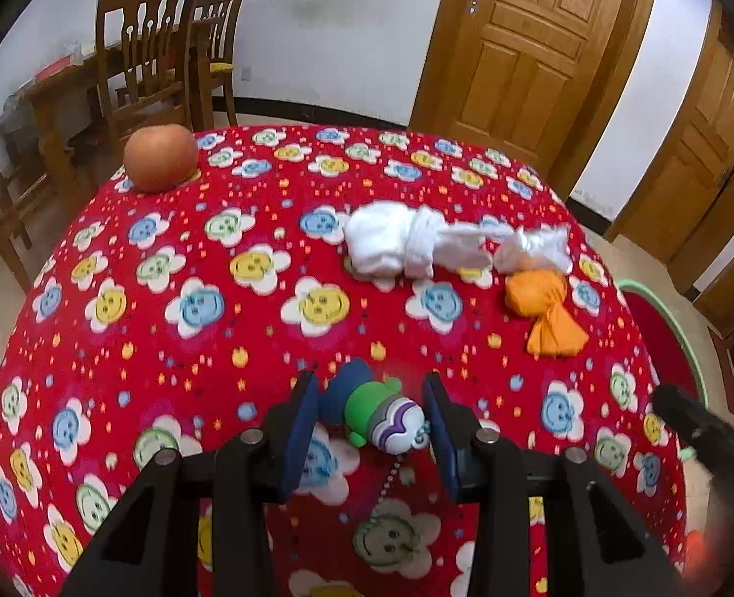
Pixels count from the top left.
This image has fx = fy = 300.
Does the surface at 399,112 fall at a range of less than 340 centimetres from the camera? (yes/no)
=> yes
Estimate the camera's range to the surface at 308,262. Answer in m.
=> 0.189 metres
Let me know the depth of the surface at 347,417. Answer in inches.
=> 4.3 inches
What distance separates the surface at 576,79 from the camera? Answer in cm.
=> 100.8 centimetres
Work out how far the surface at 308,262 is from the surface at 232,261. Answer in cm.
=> 5.0 centimetres
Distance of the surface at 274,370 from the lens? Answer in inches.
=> 5.7 inches
